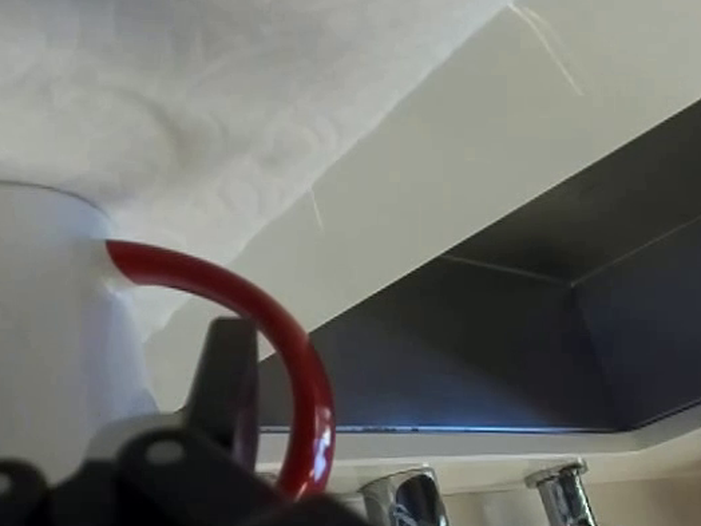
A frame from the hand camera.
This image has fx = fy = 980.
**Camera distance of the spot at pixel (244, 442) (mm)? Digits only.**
135

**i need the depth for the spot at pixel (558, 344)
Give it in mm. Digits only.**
824

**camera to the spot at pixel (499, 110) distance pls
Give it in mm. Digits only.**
244

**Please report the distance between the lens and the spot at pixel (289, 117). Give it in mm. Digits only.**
220

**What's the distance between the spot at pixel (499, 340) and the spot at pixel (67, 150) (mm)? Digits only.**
589

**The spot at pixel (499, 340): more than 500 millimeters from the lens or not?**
Yes.

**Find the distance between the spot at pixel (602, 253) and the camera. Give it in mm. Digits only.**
848

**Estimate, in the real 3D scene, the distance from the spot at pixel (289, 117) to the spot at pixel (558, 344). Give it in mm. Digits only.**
641

